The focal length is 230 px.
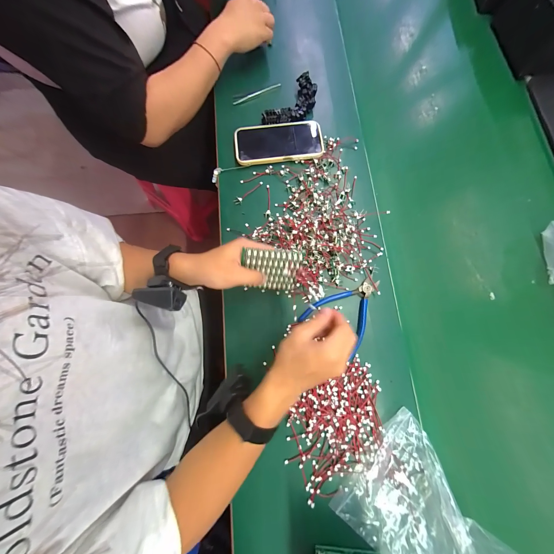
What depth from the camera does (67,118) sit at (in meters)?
0.531

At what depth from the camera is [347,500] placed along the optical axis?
329 mm

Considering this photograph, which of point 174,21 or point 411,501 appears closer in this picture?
point 411,501

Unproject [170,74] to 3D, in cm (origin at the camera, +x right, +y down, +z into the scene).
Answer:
(-19.4, -37.0, 42.4)

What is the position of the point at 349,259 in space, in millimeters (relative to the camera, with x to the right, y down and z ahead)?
(129, -31, 412)

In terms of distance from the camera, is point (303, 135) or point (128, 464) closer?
point (128, 464)

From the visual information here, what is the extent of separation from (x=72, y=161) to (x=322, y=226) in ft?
6.217

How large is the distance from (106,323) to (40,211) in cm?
13.7

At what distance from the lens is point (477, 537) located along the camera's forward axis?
0.958ft

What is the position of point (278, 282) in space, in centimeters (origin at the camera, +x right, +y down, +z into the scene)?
(0.2, 0.8, 35.5)

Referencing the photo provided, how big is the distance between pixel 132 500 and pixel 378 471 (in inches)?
12.62

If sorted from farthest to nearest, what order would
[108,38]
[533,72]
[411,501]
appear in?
[533,72], [108,38], [411,501]

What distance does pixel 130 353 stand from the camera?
1.034ft

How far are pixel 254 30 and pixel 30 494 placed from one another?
27.62 inches

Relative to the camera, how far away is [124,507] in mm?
243

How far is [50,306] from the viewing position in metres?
0.221

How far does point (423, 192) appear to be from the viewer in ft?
3.777

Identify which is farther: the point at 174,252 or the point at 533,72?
the point at 533,72

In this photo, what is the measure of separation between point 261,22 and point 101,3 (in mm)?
262

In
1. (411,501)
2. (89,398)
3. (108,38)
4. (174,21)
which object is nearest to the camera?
(89,398)

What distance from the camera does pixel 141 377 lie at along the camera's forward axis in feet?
1.082

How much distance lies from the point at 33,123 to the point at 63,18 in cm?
157.4

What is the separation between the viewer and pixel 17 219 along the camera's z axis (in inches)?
8.69
